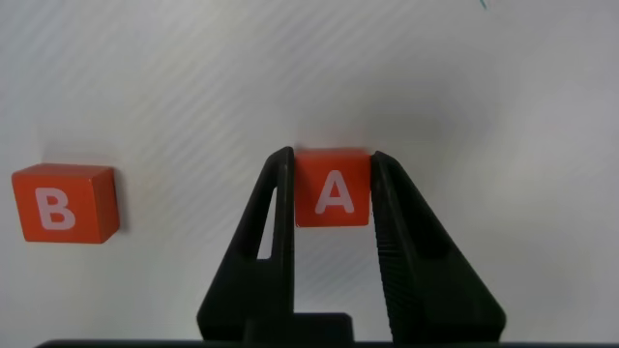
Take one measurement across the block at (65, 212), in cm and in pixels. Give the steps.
Real span ≈ 3.1 cm
Edges: (65, 164), (65, 242)
Span in the image = 242 - 164 = 78 px
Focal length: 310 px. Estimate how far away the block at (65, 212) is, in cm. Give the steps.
Depth = focal length · real span / span in the image = 310 · 3.1 / 78 = 12.3 cm
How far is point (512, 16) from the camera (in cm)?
12.2
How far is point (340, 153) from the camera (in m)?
0.124
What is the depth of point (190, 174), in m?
0.134
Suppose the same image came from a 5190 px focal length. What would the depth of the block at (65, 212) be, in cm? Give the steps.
Depth = focal length · real span / span in the image = 5190 · 3.1 / 78 = 206.3 cm
